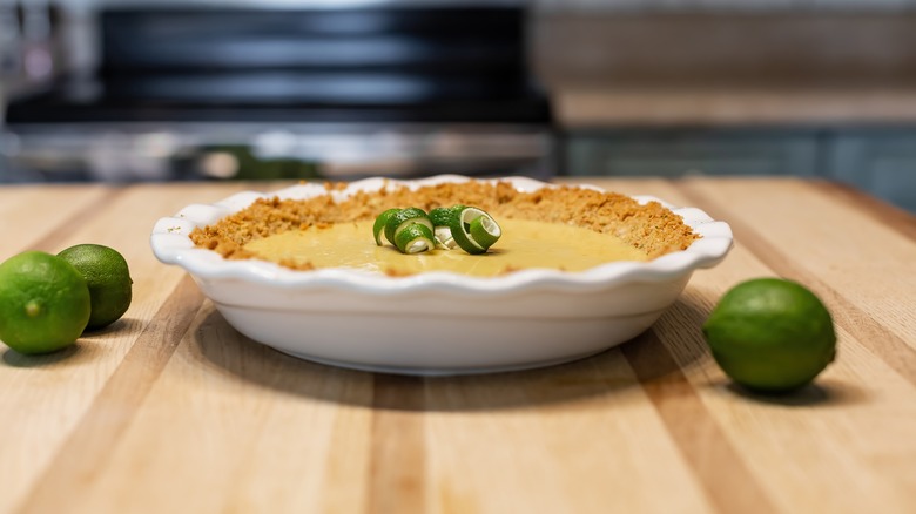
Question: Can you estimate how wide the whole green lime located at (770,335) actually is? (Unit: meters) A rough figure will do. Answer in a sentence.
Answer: The width of the whole green lime located at (770,335) is 0.05 m.

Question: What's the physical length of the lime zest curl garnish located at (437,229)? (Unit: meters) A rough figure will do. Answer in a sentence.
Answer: The span of the lime zest curl garnish located at (437,229) along its longest direction is 0.06 m.

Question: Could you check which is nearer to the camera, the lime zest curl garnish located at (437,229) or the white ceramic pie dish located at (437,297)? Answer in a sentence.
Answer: In the depth comparison of the lime zest curl garnish located at (437,229) and the white ceramic pie dish located at (437,297), the closer one is the white ceramic pie dish.

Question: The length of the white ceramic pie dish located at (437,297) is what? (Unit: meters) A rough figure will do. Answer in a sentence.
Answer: The estimated length of the white ceramic pie dish located at (437,297) is 0.25 m.

